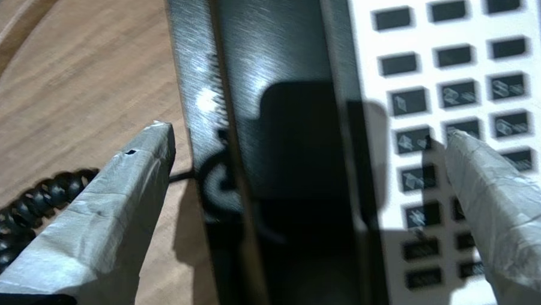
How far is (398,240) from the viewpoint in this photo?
0.153m

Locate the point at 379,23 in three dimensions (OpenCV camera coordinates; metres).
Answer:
(0.041, -0.048, 0.145)

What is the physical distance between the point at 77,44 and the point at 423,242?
184 millimetres

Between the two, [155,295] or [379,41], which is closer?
[379,41]

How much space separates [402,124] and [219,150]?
2.77 inches

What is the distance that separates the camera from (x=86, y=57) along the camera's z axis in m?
0.193

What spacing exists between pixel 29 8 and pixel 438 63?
190mm

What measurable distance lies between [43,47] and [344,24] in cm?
14.7

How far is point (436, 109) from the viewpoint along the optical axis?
0.487 feet

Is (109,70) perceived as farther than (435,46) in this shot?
Yes

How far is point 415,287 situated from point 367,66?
0.090m

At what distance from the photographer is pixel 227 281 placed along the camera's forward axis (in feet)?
0.487

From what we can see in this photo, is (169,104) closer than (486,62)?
No

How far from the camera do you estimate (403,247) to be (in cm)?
15.3

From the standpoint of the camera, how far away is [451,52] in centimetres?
14.7

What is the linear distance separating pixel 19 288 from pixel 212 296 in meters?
0.120

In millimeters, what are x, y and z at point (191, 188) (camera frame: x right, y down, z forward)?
(-38, 18, 189)

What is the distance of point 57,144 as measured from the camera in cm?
19.0

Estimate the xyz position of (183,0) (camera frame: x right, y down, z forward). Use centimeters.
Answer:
(-3.2, -5.6, 14.4)

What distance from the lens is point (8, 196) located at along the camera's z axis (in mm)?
187

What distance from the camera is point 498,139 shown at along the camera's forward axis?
15.0 centimetres
